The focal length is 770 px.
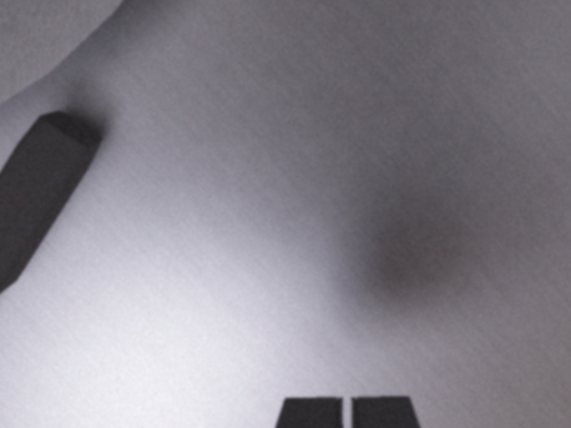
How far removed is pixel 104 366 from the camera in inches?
6.02

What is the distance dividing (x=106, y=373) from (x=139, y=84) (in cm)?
5.7

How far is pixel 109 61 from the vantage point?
0.139 m

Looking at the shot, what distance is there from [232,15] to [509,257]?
68 mm

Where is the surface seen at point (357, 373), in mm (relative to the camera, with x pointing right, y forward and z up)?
(14, 150, -31)

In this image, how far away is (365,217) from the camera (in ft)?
0.468

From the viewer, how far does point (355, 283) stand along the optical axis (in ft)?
0.478

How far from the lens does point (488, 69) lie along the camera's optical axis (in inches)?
5.31

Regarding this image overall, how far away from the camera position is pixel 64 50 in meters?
0.121

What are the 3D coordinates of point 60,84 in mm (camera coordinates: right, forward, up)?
(-41, 141, 24)

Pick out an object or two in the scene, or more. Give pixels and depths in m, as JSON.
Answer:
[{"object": "plug", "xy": [11, 221], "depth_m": 0.134}]

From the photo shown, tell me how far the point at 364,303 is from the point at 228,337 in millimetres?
27

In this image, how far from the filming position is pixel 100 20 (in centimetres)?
12.0

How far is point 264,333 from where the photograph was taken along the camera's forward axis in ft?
0.490
